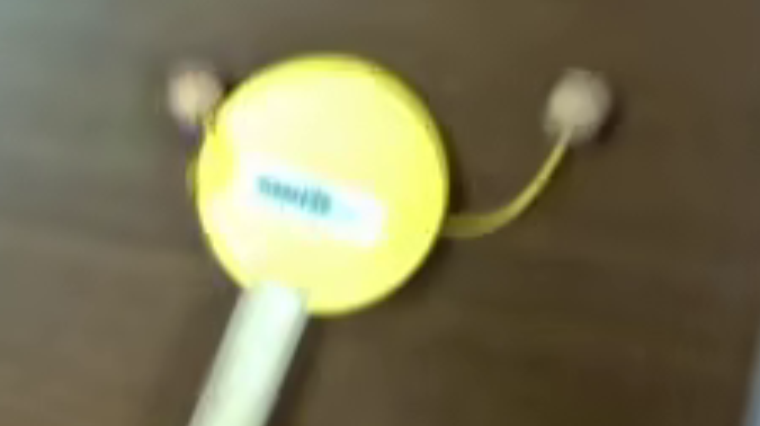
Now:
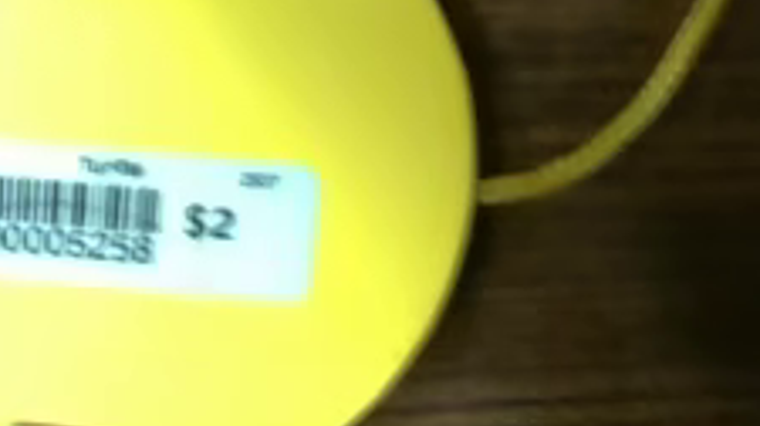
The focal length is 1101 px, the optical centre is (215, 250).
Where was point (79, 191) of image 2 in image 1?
[305, 192]
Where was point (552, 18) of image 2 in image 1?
[487, 170]
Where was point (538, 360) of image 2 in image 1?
[459, 299]
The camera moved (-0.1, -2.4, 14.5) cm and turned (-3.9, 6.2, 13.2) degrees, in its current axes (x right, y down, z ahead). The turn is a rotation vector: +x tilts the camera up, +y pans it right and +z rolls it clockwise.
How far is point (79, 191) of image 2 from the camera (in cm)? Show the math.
Same point in image 1: (305, 192)
Lens distortion: small
With the camera's turn undone = (305, 192) rotated by (3.9, -6.2, -13.2) degrees = (163, 112)
Disparity in x = 163 - 79 = 84 px
Pixels from centre = 163 - 215 = -52 px
Depth = (focal length · move right - pixels from centre · move ahead) / disparity = (1101 · (-0.1) - (-52) · 14.5) / 84 = (-110.1 - (-754)) / 84 = 643.9 / 84 = 7.7 cm
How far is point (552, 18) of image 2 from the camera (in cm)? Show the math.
Same point in image 1: (487, 170)
Lens distortion: small
With the camera's turn undone = (487, 170) rotated by (3.9, -6.2, -13.2) degrees = (333, 51)
Disparity in x = 333 - 552 = -219 px
Pixels from centre = 333 - 215 = 118 px
Depth = (focal length · move right - pixels from centre · move ahead) / disparity = (1101 · (-0.1) - 118 · 14.5) / (-219) = (-110.1 - 1711) / (-219) = -1821.1 / (-219) = 8.3 cm
